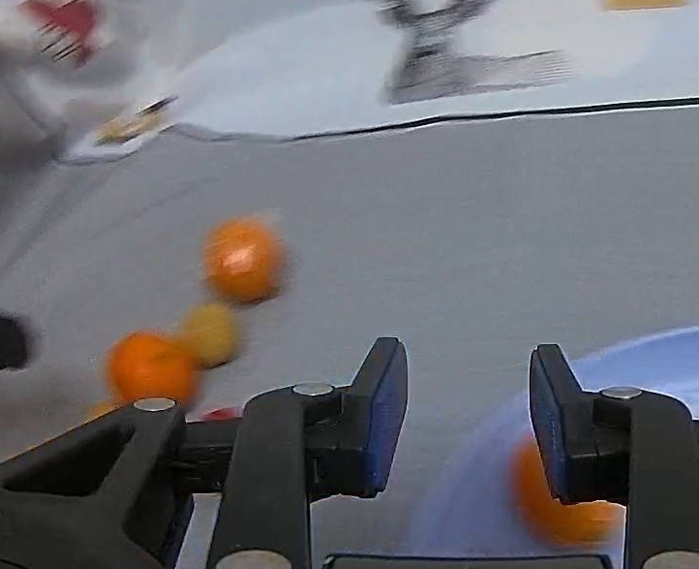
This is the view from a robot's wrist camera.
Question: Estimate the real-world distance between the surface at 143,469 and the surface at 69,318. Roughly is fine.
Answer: distance from the surface at 143,469 to the surface at 69,318 is roughly 321mm

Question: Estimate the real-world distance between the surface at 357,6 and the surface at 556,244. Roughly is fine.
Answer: distance from the surface at 357,6 to the surface at 556,244 is roughly 299mm

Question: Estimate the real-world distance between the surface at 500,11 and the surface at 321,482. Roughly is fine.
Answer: distance from the surface at 500,11 to the surface at 321,482 is roughly 461mm

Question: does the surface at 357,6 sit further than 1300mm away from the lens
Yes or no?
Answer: No

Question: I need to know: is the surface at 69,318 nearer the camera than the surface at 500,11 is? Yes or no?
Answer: Yes

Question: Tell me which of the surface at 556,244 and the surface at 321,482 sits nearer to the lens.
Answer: When the surface at 556,244 and the surface at 321,482 are compared by distance to the camera, the closer is the surface at 321,482.

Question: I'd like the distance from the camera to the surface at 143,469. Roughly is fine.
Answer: The surface at 143,469 sits 82mm from the camera.

